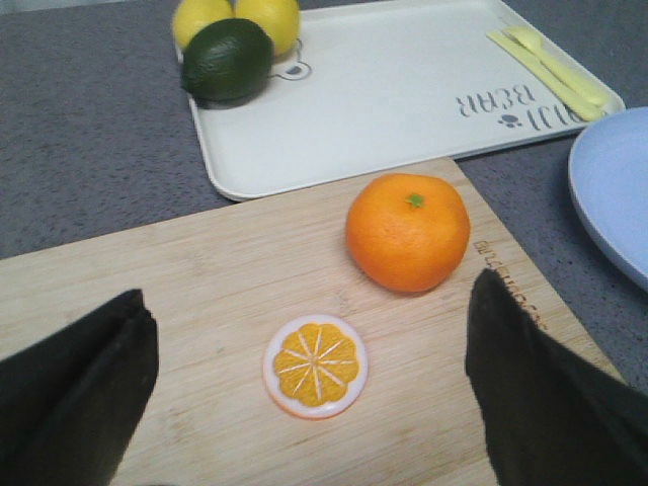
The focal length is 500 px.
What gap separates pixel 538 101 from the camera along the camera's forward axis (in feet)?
1.520

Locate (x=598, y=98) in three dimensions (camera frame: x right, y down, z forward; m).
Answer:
(0.252, -0.112, 0.460)

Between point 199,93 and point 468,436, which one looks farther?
point 199,93

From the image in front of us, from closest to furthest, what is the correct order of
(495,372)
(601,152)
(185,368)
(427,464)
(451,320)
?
1. (495,372)
2. (427,464)
3. (185,368)
4. (451,320)
5. (601,152)

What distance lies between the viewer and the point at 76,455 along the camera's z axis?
0.254ft

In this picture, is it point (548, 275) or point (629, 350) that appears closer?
point (629, 350)

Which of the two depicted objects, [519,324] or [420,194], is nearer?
[519,324]

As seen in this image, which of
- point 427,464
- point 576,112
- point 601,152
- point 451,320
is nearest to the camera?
point 427,464

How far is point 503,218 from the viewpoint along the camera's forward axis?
14.63 inches

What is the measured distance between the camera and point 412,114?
1.461 feet

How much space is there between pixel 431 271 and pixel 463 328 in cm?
4.2

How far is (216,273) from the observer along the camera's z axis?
310 millimetres

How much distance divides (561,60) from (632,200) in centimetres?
19.1

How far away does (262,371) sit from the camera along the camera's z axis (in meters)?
0.266

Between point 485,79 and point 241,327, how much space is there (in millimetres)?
349

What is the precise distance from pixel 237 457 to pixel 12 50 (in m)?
0.468

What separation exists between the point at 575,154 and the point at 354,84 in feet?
0.672

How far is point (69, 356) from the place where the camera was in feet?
0.253

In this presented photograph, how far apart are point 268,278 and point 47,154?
0.739ft

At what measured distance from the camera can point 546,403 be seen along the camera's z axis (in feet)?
0.268

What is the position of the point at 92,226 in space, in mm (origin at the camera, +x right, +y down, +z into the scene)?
(-163, 4, 351)

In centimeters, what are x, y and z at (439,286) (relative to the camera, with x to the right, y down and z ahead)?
(7.2, 4.1, 31.1)

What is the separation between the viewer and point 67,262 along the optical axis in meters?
0.310
